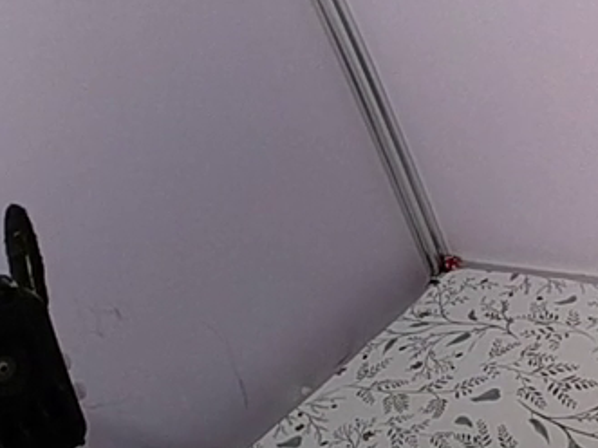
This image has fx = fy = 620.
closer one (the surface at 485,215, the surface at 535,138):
the surface at 535,138
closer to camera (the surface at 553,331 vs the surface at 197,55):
the surface at 553,331
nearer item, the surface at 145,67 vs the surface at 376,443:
the surface at 376,443
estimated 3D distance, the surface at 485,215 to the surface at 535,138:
16.2 centimeters
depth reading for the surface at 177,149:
71.6 centimeters
